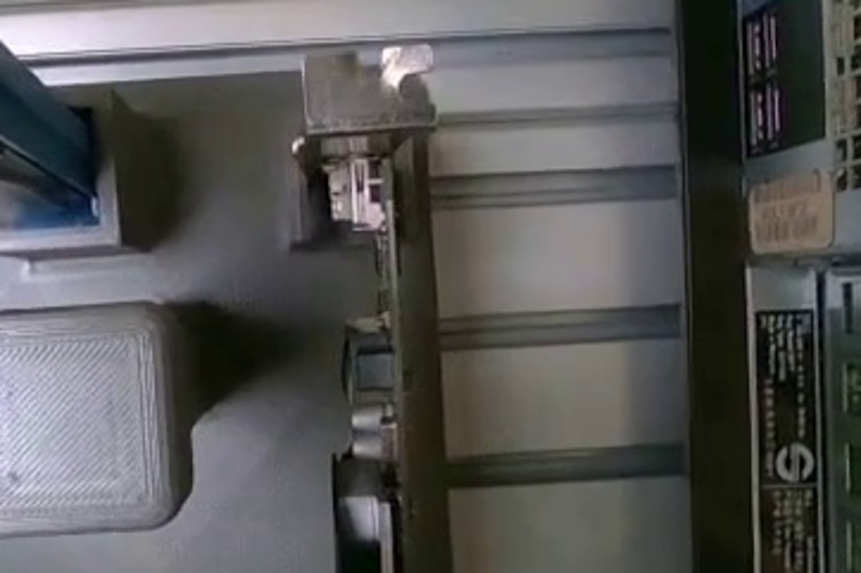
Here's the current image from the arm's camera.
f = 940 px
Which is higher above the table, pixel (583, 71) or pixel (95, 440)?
The one that's higher is pixel (95, 440).
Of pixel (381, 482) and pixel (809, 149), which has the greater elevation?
Of pixel (381, 482) and pixel (809, 149), pixel (381, 482) is higher.
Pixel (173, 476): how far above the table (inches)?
Relative to the table, the height of pixel (173, 476) is 5.7 inches.
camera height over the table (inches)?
The lens's height over the table is 10.3 inches.
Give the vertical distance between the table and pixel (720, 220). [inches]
Measured up from the table, pixel (720, 220) is at 0.6 inches.
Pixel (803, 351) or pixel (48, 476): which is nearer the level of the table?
Of pixel (803, 351) and pixel (48, 476), pixel (803, 351) is lower.
